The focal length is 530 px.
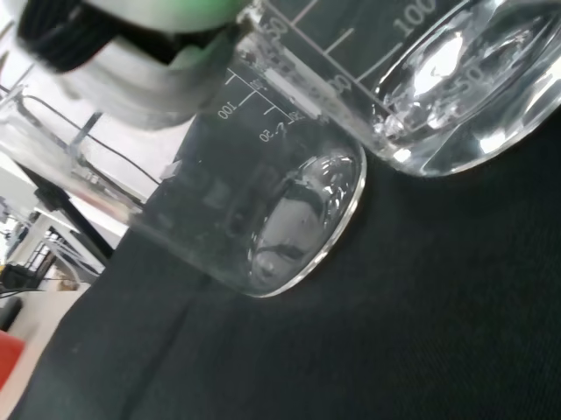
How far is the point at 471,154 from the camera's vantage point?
0.417ft

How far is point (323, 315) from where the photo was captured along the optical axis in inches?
5.52

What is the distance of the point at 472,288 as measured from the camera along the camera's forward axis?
0.10 m

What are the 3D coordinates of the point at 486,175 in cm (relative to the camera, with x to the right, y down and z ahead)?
(4.6, -0.8, 12.1)

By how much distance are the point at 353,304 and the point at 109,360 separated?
177 mm

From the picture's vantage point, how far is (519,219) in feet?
0.34

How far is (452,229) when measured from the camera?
0.12 meters

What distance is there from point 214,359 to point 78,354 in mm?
179

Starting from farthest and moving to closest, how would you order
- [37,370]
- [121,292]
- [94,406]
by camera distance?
1. [37,370]
2. [121,292]
3. [94,406]

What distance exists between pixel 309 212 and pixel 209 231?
0.103 feet

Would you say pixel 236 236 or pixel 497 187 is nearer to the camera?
pixel 497 187

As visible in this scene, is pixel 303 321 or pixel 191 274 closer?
pixel 303 321

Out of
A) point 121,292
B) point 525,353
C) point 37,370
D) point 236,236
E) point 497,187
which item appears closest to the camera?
point 525,353

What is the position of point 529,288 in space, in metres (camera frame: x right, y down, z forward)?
(0.043, 0.014, 0.094)

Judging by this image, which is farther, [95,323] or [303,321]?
[95,323]

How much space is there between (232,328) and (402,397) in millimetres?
85

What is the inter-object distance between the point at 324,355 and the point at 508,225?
0.172 ft

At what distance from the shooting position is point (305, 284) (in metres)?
0.16

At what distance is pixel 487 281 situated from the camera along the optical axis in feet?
0.34

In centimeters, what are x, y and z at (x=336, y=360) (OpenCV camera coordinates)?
(1.2, 3.5, 12.5)

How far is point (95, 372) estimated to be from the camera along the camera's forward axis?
27.3 centimetres

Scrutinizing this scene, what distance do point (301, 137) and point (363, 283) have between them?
53 millimetres

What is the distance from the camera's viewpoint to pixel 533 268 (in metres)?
0.10
